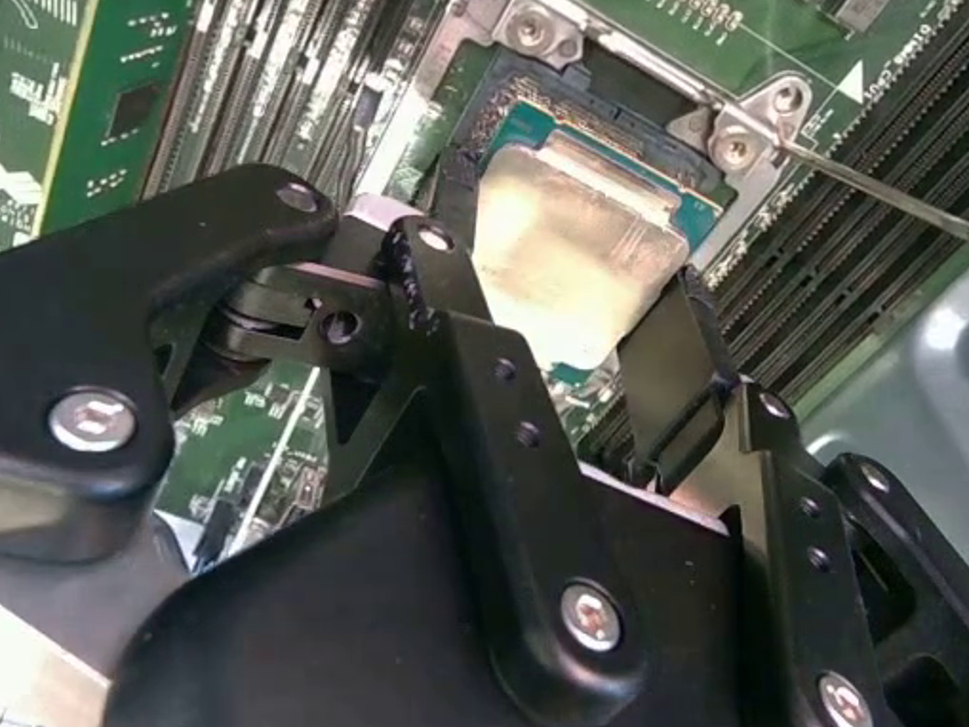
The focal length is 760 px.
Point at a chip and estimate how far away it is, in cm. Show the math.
Location: (134, 103)
Edges: (117, 138), (144, 84)
Span in pixels = sqrt((144 - 117)**2 + (138 - 84)**2) = 60 px
Real span ~ 1.1 cm
Depth = focal length * real span / span in pixels = 760 * 1.1 / 60 = 13.9 cm
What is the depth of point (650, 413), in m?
0.137
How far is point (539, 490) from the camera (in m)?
0.072
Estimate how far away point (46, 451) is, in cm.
5.6
